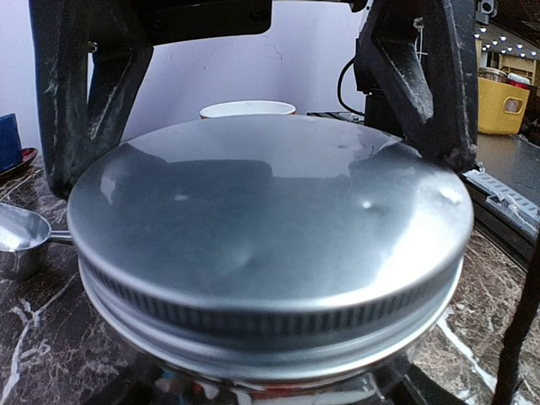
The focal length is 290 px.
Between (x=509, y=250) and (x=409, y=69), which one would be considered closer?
(x=409, y=69)

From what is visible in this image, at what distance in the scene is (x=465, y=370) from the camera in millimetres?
99

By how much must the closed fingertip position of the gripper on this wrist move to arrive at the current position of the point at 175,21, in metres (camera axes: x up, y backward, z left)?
(0.124, 0.000, 0.036)

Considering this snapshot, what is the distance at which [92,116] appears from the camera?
68mm

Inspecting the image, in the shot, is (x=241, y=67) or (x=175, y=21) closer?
(x=175, y=21)

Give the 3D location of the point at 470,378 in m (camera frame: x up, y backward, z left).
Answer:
(-0.082, -0.095, -0.098)

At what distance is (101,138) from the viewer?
0.220 ft

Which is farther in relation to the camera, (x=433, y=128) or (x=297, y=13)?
(x=297, y=13)

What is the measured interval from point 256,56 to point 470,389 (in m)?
0.574

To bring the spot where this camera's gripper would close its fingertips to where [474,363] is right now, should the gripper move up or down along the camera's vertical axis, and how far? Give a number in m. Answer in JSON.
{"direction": "down", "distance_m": 0.025}

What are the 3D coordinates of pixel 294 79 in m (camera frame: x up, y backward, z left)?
(0.254, -0.555, -0.063)

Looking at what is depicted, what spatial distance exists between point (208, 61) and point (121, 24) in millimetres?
475

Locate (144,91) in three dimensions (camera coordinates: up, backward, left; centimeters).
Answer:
(21.4, -49.2, 22.5)

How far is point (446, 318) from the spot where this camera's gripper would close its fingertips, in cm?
10.6

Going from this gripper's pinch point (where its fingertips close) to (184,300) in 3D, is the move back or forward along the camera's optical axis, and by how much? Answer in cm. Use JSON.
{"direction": "back", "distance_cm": 6.2}

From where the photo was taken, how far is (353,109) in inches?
24.14

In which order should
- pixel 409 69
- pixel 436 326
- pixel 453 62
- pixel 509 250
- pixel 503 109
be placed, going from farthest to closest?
pixel 503 109
pixel 509 250
pixel 436 326
pixel 409 69
pixel 453 62

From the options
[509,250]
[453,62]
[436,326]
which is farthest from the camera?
[509,250]

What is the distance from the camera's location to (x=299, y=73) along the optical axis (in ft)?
1.812

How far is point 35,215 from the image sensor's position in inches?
6.79

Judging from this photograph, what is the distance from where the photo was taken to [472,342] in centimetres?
11.2

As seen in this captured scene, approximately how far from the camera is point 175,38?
0.101m

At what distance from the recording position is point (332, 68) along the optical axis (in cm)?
56.2

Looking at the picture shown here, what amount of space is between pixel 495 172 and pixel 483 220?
0.545 ft

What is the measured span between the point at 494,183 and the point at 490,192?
3.5cm

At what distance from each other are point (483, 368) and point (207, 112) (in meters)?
0.357

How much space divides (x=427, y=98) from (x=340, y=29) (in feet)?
1.885
